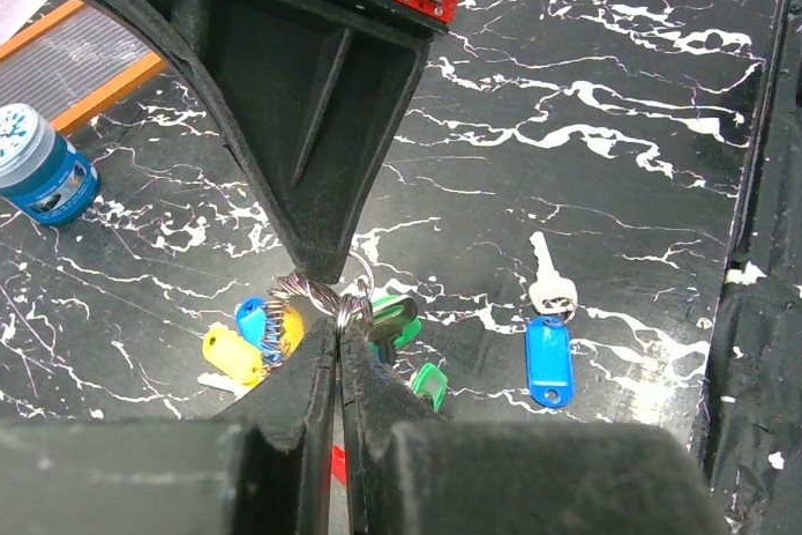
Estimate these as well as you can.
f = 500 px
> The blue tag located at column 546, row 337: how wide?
~2.1 cm
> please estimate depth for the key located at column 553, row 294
~27.8 cm
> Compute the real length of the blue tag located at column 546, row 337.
~4.8 cm
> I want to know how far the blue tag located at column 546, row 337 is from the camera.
~26.4 cm
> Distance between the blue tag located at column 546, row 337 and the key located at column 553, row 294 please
~2.8 cm
